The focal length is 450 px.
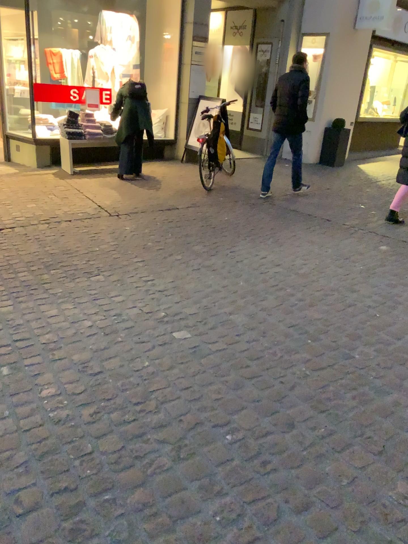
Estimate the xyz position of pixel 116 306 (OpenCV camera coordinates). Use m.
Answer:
(-0.55, 0.26, 2.88)

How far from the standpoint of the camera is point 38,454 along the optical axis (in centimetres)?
165

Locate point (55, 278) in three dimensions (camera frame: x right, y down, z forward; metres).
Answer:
(-1.09, 0.09, 3.31)

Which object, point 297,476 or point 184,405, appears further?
point 184,405

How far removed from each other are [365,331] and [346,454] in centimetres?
109

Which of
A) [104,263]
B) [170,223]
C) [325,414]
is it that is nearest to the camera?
[325,414]

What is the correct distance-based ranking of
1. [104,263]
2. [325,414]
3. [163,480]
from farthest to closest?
[104,263], [325,414], [163,480]

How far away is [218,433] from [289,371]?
60 cm

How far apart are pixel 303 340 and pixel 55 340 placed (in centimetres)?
138

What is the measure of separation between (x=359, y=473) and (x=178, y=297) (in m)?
1.69

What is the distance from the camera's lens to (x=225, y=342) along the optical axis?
8.18 ft

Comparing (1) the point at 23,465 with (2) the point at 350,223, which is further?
(2) the point at 350,223

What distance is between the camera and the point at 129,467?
161cm

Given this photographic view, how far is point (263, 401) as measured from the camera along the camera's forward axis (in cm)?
199

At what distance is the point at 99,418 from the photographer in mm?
1849

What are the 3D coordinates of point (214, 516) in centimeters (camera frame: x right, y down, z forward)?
(4, 80, 143)

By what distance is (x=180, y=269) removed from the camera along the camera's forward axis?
354 cm

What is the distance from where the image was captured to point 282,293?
316 cm

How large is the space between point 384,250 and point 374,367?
2.05m

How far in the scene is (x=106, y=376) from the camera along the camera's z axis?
214 centimetres

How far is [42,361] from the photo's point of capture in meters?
2.25

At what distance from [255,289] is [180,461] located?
1.73 meters

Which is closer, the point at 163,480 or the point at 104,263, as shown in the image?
the point at 163,480
